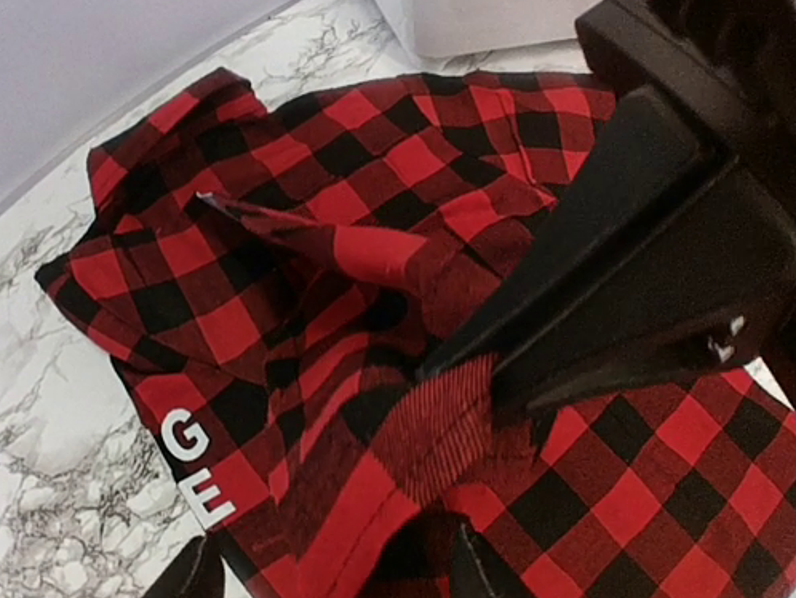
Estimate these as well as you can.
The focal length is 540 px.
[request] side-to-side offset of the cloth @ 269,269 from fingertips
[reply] Left: 4.9 centimeters
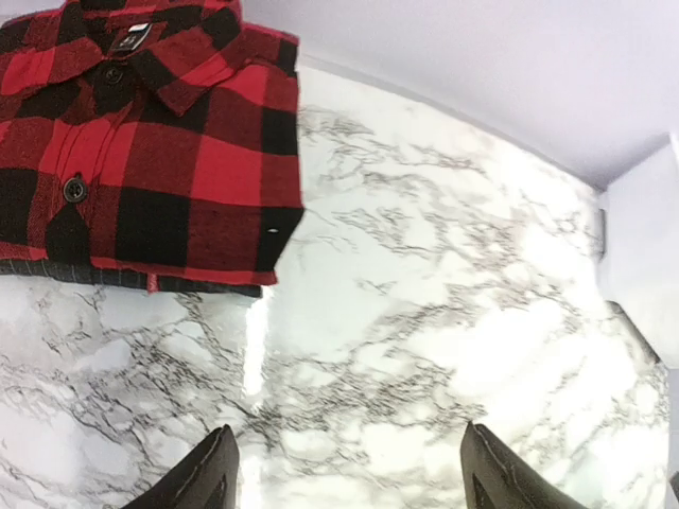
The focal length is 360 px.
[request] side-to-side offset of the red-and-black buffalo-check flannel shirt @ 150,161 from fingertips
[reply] Left: 10.2 centimeters
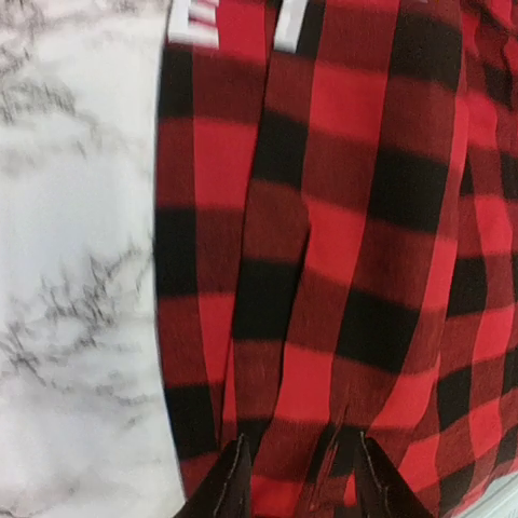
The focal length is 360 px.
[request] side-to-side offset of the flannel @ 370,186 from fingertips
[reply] Right: 3.4 centimeters
